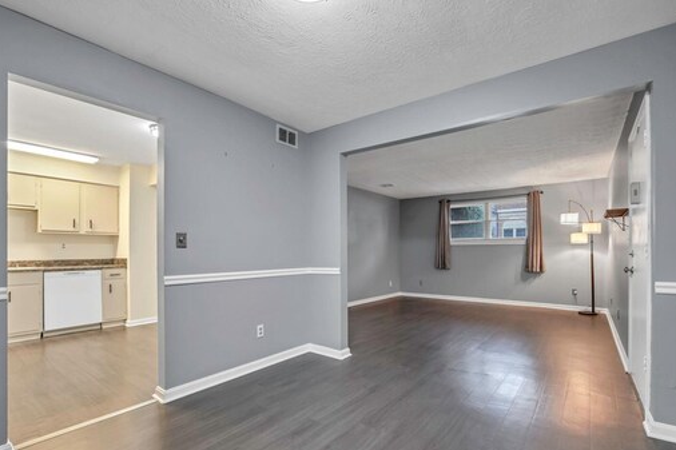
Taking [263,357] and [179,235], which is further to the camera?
[263,357]

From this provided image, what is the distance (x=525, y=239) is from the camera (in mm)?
6413

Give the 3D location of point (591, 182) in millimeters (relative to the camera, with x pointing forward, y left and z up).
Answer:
(5751, -4769, 791)

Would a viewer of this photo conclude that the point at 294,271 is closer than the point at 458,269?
Yes

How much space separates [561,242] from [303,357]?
5.58m

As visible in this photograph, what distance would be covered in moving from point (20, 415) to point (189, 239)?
1599mm

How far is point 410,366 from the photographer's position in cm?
310

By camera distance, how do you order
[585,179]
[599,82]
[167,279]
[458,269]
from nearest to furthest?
[599,82] < [167,279] < [585,179] < [458,269]

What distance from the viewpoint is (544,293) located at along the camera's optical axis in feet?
20.2

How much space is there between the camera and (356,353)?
355 centimetres

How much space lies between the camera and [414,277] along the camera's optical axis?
7.92m

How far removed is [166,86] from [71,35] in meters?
0.58

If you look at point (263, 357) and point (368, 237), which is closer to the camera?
point (263, 357)

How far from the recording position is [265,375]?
2938mm

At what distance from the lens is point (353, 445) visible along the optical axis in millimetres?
1849

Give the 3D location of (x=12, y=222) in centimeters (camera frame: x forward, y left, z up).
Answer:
(461, 443, 2)

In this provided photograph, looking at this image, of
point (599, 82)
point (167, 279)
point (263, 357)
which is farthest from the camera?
point (263, 357)

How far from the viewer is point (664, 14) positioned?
176cm

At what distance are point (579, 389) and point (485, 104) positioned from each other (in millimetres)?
2479

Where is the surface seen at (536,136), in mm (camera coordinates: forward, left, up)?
(3589, -2305, 1012)

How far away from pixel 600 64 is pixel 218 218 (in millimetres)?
3095

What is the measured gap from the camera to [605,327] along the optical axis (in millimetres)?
4498

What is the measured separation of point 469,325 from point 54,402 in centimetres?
478
